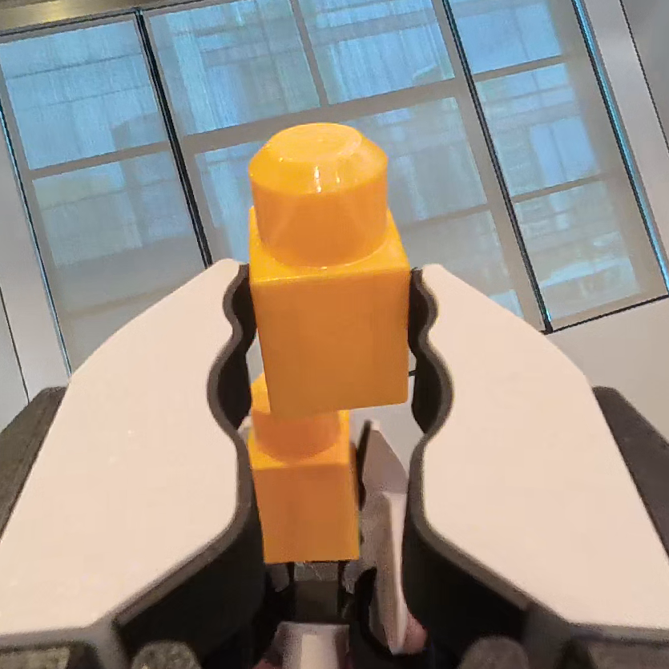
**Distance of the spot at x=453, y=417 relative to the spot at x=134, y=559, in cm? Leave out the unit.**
4.4

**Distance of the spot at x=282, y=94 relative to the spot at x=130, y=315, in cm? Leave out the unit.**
130.3

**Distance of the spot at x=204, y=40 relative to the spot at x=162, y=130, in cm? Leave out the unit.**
50.2

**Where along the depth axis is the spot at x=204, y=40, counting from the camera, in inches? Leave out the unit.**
121.7

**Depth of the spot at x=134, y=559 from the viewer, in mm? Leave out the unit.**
71

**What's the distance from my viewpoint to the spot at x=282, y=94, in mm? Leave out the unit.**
3143

